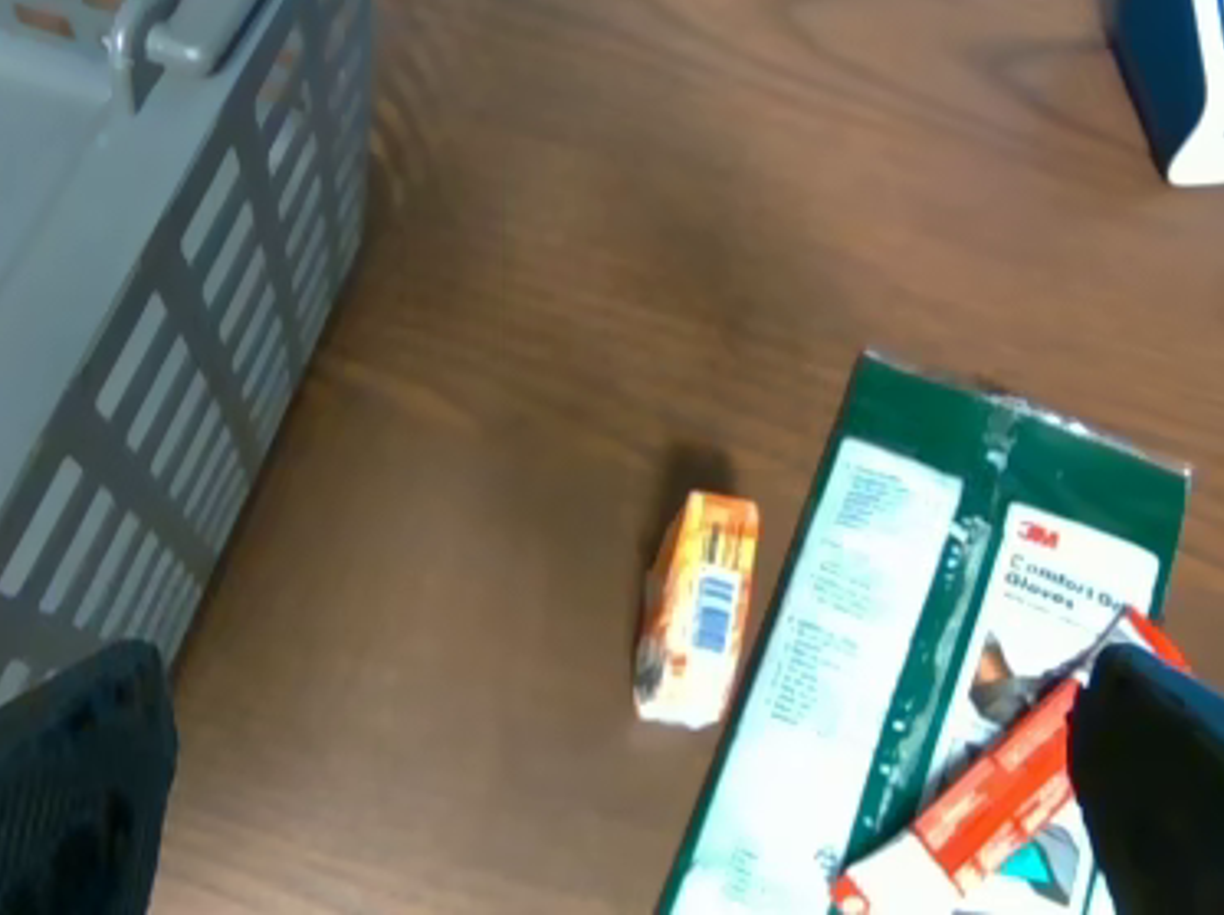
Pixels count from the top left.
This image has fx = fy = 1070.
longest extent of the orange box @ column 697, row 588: 7.6 cm.
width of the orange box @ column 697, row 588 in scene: 3.5 cm.
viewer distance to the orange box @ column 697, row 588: 36.3 cm.
